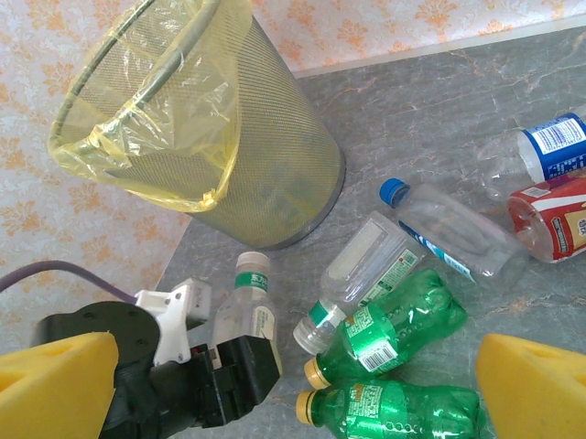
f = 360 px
> Which side of the blue cap at <391, 187> is its near side to the gripper, left or right, as the camera sees it?
left
> If the image is revealed gradually from the bottom up, which of the orange-yellow cap at <314, 375> or the blue cap at <391, 187> appears first?
the orange-yellow cap
